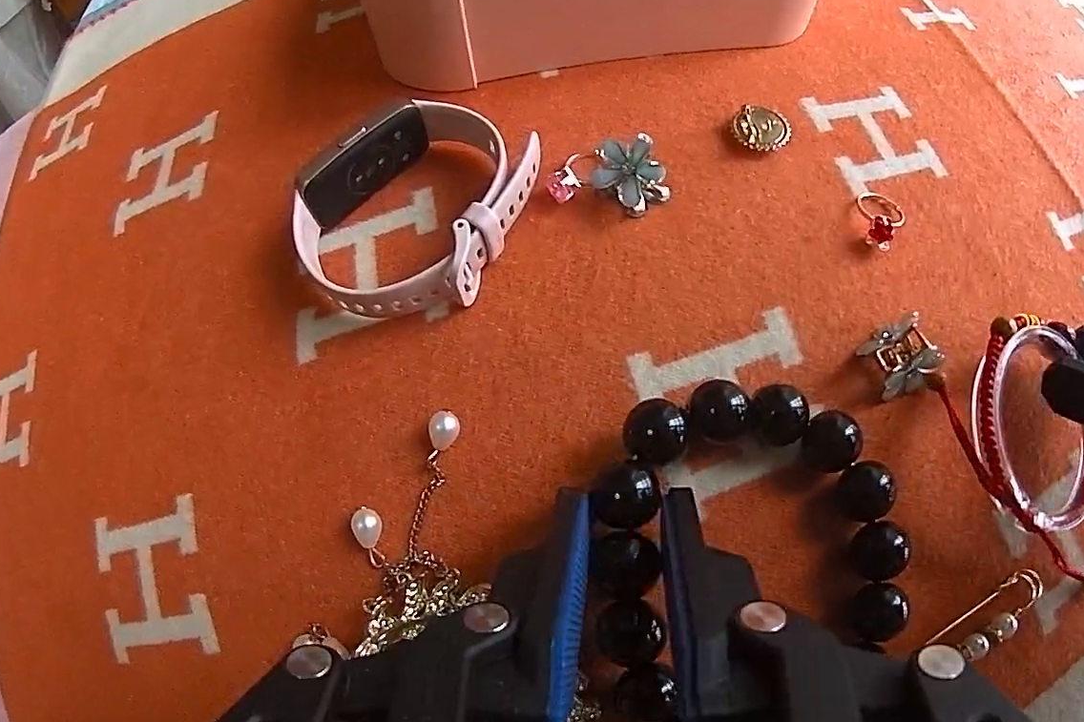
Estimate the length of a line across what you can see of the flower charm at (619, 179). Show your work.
Actual span ~ 1.9 cm
Endpoints: (597, 190), (658, 162)
Span in the image = sqrt((658 - 597)**2 + (190 - 162)**2) = 67 px
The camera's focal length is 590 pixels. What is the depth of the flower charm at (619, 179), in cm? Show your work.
Distance from the camera = focal length * actual span / span in the image = 590 * 1.9 / 67 = 16.7 cm
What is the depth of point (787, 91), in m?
0.193
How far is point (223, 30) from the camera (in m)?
0.199
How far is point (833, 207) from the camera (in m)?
0.173
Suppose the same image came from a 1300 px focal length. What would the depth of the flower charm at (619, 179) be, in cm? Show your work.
Distance from the camera = focal length * actual span / span in the image = 1300 * 1.9 / 67 = 36.9 cm
